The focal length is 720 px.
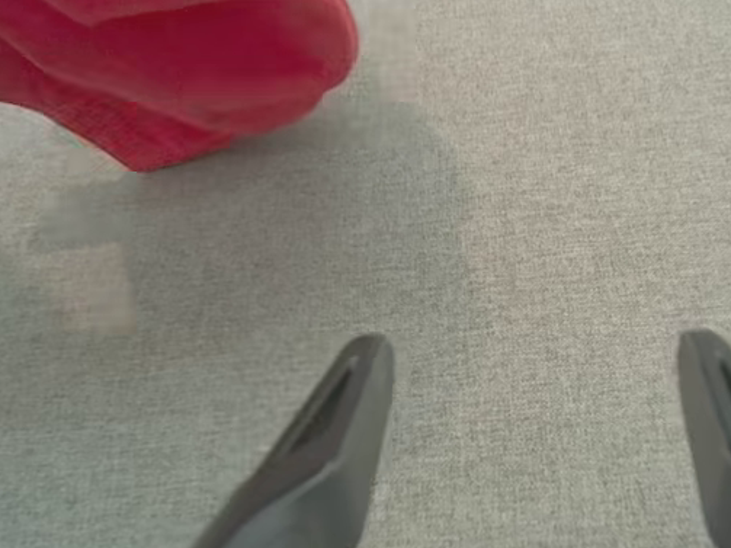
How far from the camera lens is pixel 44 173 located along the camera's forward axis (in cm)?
30.4

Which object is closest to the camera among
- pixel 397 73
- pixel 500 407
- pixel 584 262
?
pixel 500 407

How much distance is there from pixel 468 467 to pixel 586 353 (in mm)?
44

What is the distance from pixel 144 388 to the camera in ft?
0.725

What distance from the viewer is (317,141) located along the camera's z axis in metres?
0.275

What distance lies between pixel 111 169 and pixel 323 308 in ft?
0.394

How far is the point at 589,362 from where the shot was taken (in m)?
0.187

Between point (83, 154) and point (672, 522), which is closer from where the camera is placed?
point (672, 522)

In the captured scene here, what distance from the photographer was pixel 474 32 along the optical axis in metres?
0.307

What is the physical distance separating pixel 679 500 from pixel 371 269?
113mm

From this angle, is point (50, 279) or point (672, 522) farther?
point (50, 279)

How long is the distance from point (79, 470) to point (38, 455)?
0.014 meters

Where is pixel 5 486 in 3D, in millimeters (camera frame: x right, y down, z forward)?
(-97, 58, 215)

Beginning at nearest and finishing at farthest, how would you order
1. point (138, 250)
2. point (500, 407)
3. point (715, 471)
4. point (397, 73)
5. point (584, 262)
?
point (715, 471) < point (500, 407) < point (584, 262) < point (138, 250) < point (397, 73)

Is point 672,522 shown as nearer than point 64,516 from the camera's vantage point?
Yes

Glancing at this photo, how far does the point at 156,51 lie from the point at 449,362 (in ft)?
0.348

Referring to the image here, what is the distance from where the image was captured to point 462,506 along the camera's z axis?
175mm

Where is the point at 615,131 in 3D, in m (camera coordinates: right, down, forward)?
(0.087, -0.050, 0.241)

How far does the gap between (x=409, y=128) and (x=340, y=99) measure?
38mm

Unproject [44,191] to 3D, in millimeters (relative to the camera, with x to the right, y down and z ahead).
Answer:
(-118, -31, 296)

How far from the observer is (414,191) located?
245 mm

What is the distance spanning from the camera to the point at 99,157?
30.2cm

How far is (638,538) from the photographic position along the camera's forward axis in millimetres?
159
